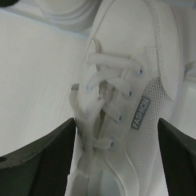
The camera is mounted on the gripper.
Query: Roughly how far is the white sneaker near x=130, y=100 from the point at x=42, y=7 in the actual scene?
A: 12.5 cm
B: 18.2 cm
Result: A
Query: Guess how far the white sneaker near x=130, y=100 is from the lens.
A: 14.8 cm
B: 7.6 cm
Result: A
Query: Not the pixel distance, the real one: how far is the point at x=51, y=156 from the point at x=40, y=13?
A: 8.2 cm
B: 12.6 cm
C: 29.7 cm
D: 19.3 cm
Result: D
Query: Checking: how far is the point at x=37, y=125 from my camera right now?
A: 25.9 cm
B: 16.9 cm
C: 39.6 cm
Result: A
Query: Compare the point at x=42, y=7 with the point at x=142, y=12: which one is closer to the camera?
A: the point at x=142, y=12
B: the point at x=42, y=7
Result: A
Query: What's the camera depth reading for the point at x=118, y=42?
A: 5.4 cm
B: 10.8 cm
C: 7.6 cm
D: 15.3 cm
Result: D
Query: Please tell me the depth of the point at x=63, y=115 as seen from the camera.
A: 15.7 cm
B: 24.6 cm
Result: B
